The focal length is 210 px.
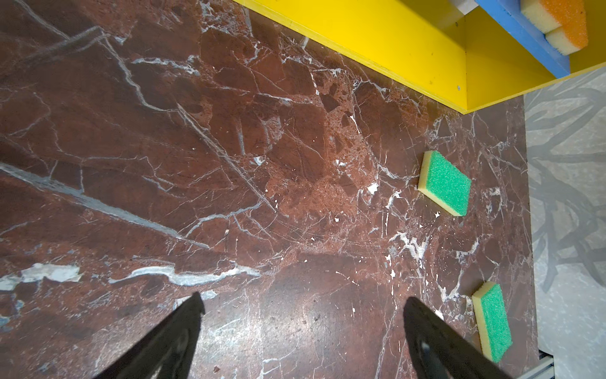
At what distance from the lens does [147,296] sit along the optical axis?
0.184m

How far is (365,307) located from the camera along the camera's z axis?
0.945 feet

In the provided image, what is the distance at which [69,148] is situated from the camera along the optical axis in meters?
0.169

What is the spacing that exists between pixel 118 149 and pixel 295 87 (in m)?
0.193

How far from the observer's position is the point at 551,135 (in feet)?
1.959

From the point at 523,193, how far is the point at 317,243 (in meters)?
0.629

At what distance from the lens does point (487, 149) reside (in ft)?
1.582

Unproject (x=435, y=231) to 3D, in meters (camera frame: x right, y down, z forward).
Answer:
(0.235, 0.071, 0.373)

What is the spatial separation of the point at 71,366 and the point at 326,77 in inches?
14.26

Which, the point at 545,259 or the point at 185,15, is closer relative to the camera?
the point at 185,15

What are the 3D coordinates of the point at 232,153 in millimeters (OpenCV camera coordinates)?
(-72, -35, 224)

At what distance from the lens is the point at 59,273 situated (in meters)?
0.161

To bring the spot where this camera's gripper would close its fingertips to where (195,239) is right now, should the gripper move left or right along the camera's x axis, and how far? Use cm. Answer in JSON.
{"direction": "left", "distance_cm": 10.2}

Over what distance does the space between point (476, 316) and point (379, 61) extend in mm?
472

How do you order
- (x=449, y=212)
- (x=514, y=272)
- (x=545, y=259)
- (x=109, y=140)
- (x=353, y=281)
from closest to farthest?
(x=109, y=140) < (x=353, y=281) < (x=449, y=212) < (x=514, y=272) < (x=545, y=259)

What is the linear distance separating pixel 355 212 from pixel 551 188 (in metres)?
0.684

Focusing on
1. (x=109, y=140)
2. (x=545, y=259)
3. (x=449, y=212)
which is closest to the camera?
(x=109, y=140)

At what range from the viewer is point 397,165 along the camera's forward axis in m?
0.341

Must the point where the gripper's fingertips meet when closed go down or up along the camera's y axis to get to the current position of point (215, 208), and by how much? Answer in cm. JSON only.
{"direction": "up", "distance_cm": 3.2}

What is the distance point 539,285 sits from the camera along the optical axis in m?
0.586

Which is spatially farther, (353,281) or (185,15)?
(353,281)

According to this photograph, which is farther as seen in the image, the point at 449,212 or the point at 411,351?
the point at 449,212

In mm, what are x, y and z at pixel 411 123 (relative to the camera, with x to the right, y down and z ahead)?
(190, -105, 366)

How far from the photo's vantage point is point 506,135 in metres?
0.532

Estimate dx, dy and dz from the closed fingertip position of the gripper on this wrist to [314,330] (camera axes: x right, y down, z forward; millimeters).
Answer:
(16, 108, 157)

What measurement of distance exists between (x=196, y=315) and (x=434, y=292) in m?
0.396

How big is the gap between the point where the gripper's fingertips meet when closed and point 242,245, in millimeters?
142
